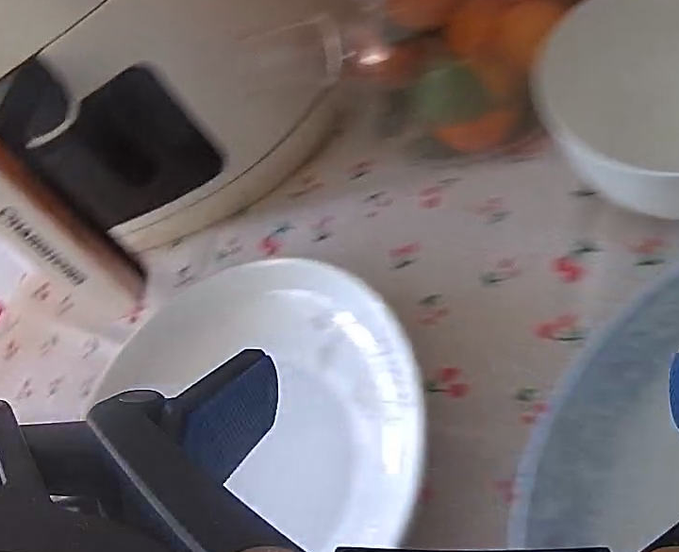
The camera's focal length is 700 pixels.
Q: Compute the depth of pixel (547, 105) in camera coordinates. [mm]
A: I'd say 237 millimeters.
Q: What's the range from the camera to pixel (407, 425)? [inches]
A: Close to 9.1 inches.
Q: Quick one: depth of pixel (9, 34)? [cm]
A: The depth is 27.5 centimeters.
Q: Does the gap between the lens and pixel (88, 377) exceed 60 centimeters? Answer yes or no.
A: no
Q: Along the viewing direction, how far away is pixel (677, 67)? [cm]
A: Roughly 25.2 centimeters from the viewpoint.
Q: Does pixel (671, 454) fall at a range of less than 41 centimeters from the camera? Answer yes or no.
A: yes
